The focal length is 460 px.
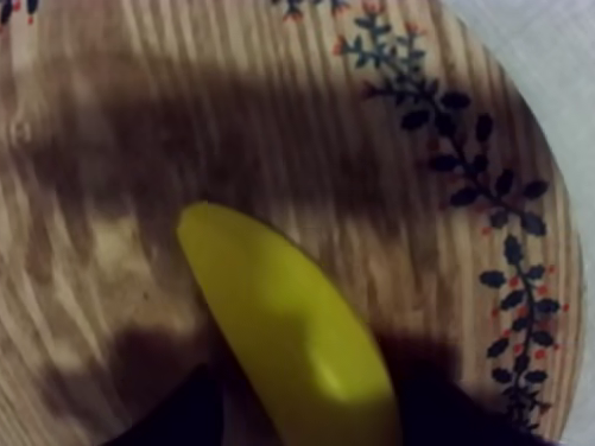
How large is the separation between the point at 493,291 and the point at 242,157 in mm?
88

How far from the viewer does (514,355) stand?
13.7 cm

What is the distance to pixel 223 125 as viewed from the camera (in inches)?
5.23

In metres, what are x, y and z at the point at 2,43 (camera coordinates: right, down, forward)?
(-0.104, -0.064, 0.129)

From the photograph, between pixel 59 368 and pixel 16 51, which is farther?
pixel 59 368

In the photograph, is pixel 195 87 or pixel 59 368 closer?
pixel 195 87

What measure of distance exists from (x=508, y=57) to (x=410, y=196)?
56 millimetres

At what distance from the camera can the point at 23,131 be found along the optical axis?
0.446ft

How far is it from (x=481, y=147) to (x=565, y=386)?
9.2cm

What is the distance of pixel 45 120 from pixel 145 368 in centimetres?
9.3

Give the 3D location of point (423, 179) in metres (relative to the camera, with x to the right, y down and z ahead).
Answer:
(0.037, -0.013, 0.130)

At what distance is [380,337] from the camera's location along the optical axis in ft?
0.464

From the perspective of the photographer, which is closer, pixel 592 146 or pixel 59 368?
pixel 592 146

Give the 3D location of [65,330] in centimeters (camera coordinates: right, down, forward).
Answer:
(-8.6, 4.0, 15.1)

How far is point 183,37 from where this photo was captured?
12.8 centimetres

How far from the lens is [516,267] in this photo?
132 mm

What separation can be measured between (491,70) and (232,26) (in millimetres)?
77

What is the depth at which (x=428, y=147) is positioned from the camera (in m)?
0.128

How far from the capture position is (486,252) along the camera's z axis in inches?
5.19

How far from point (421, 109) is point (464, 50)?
0.075ft

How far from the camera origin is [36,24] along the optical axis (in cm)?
12.7
